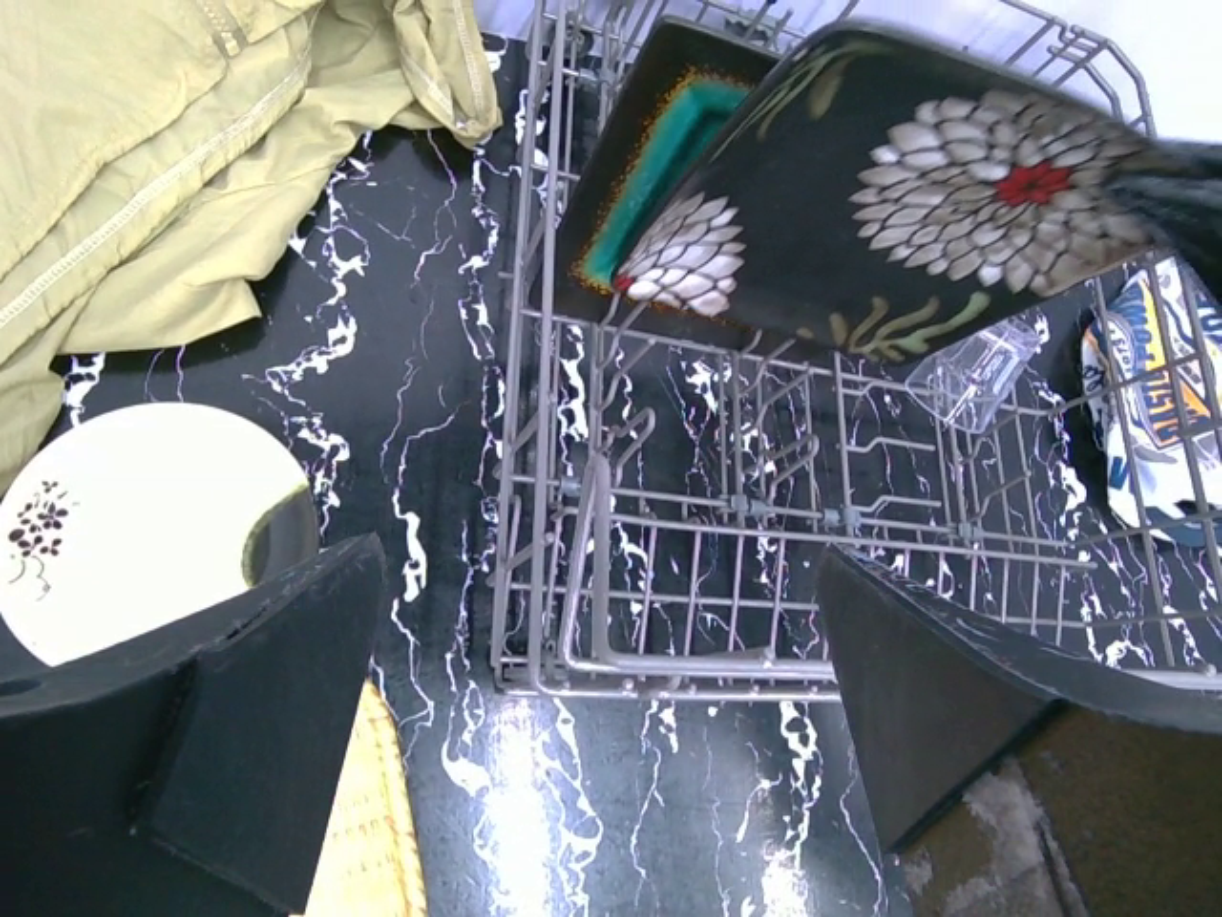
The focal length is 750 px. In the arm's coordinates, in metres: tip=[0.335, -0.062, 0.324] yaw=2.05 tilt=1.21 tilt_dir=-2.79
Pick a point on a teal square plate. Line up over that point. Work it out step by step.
Teal square plate: pixel (659, 163)
Spot straight below the gripper: (430, 661)
Gap right in the image ≈ 0.069 m
Gap up in the image ≈ 0.223 m
Image right, in the arm's axes = (cos(yaw), sin(yaw)) = (cos(2.05), sin(2.05)) = (-0.461, 0.887)
Image up, in the arm's axes = (-sin(yaw), cos(yaw)) = (-0.887, -0.461)
Move = gap right × image right + gap up × image up = 0.069 × (-0.461, 0.887) + 0.223 × (-0.887, -0.461) = (-0.230, -0.042) m
Target = tip + move = (0.335, -0.062) + (-0.230, -0.042) = (0.105, -0.104) m
Distance to move = √((-0.230)² + (-0.042)²) = 0.234 m
Already lined up (within 0.02 m)? 0.234 ≥ 0.02, so no
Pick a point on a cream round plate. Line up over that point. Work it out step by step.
Cream round plate: pixel (134, 526)
Spot straight below the gripper: (430, 661)
Gap right in the image ≈ -0.163 m
Gap up in the image ≈ 0.064 m
Image right, in the arm's axes = (cos(yaw), sin(yaw)) = (cos(2.05), sin(2.05)) = (-0.461, 0.887)
Image up, in the arm's axes = (-sin(yaw), cos(yaw)) = (-0.887, -0.461)
Move = gap right × image right + gap up × image up = -0.163 × (-0.461, 0.887) + 0.064 × (-0.887, -0.461) = (0.018, -0.174) m
Target = tip + move = (0.335, -0.062) + (0.018, -0.174) = (0.353, -0.236) m
Distance to move = √(0.018² + (-0.174)²) = 0.175 m
Already lined up (within 0.02 m)? 0.175 ≥ 0.02, so no
